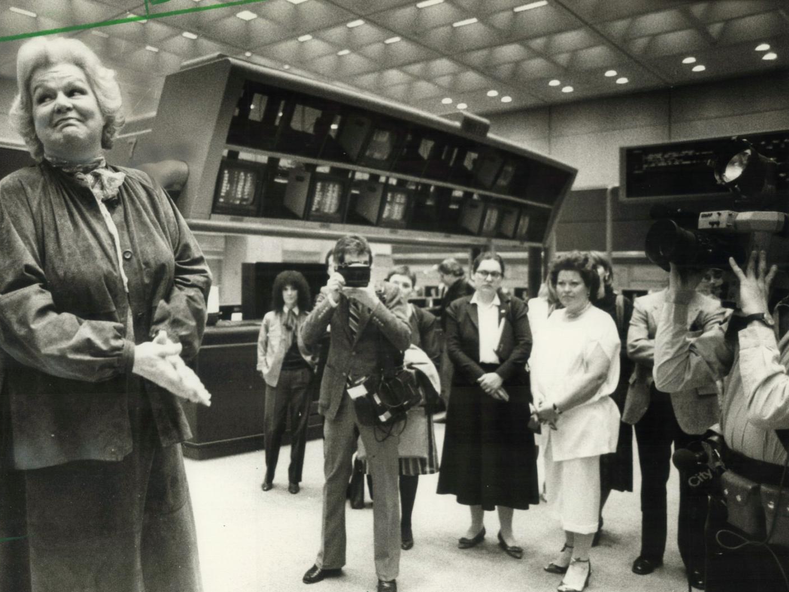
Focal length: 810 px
Prompt: Could you estimate how far the point at (349, 45) is from the camera?
Response: Around 1.95 m

Prompt: Of the floral neck scarf located at (92, 175) and the woman in dark blazer located at (488, 408), which sits deeper in the scene?
Response: The woman in dark blazer

Prompt: How far is the woman in dark blazer located at (488, 408) from the floral neck scarf located at (92, 175)?
Response: Around 2.91 m

Prompt: What is the distance between the camera and the point at (716, 10)?
Response: Around 1.96 m

Prompt: camera to the point at (537, 53) longer than camera to the woman with curly dark hair located at (575, 408)?
Response: No

Prompt: Find the real distance, not the image one, between the point at (349, 45) and the woman with curly dark hair located at (575, 408).
Response: Around 2.46 m

